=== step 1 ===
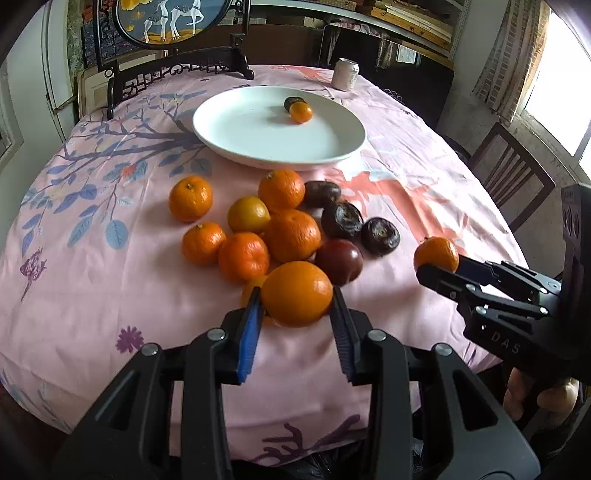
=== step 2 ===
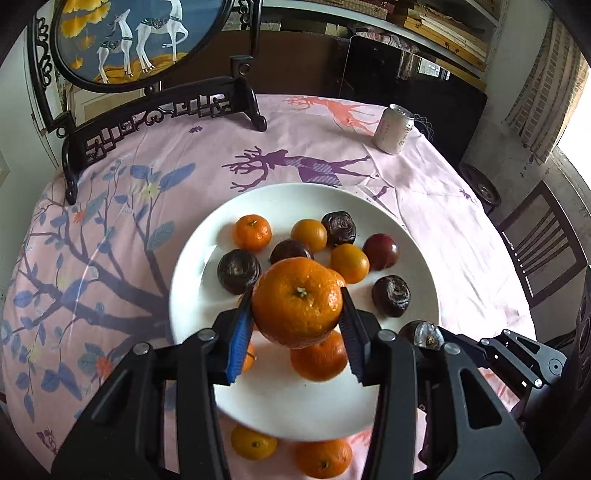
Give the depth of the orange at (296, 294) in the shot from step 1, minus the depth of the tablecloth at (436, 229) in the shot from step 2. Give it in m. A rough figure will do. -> -0.19 meters.
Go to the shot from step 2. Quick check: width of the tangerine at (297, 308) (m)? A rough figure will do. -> 0.04 meters.
